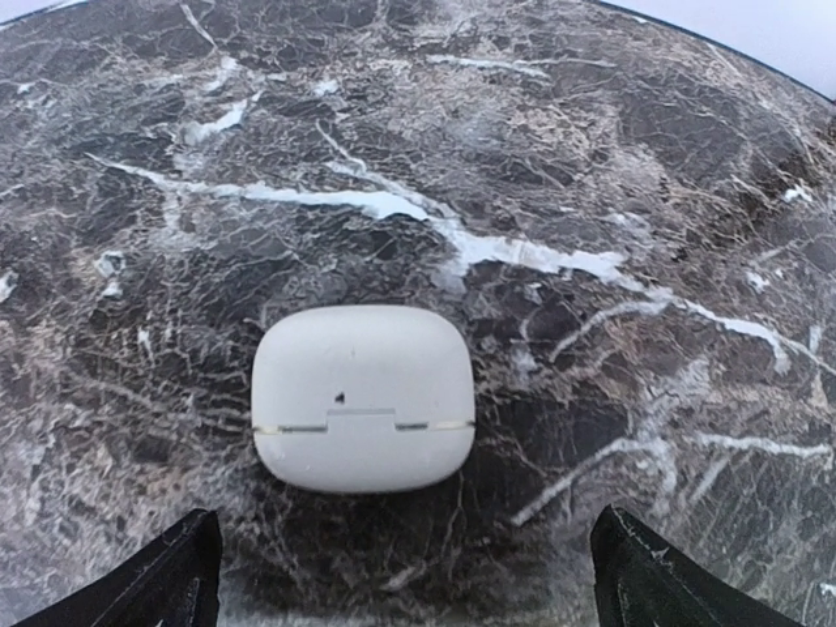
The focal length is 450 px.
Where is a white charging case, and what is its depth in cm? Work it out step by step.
Position in the image: (363, 408)
Opposite edges: (252, 399), (473, 399)
Size in the image = 473 − 252 = 221 px
True size ≈ 5.1 cm
Depth = focal length × true size ÷ size in the image = 450 × 5.1 ÷ 221 = 10.4 cm
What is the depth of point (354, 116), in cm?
14.3
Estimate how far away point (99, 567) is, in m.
0.099
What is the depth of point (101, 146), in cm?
13.6
